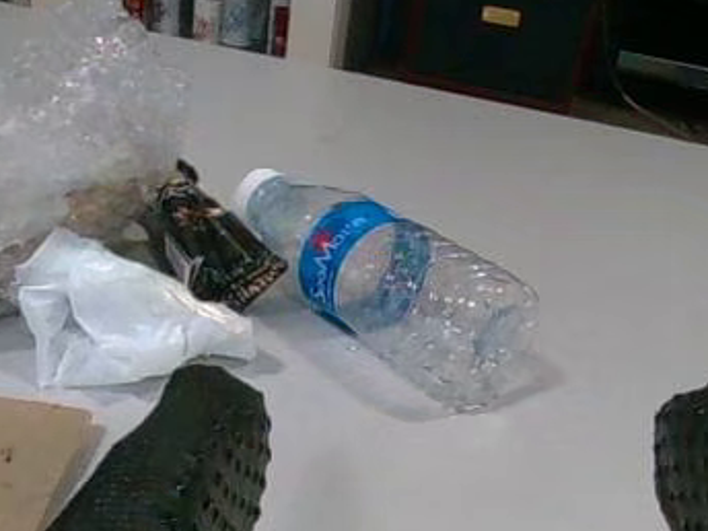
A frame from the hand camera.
distance from camera to the point at (439,348) - 12.0 inches
the point at (686,501) depth value - 3.6 inches
the point at (365,365) depth - 12.8 inches
the point at (567,338) ↔ the point at (270,229) distance - 5.4 inches
